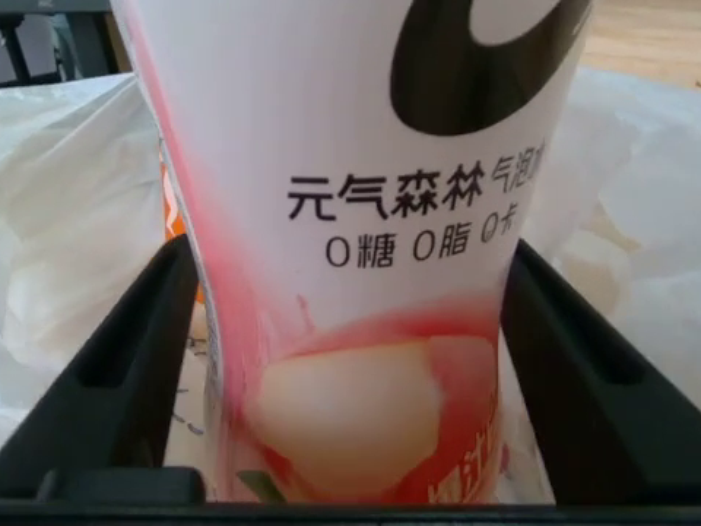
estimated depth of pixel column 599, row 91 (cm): 17.0
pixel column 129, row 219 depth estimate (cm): 21.4
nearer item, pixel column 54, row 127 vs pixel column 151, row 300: pixel column 151, row 300
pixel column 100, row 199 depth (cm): 20.6
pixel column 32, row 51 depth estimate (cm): 80.5
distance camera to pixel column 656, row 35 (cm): 36.1
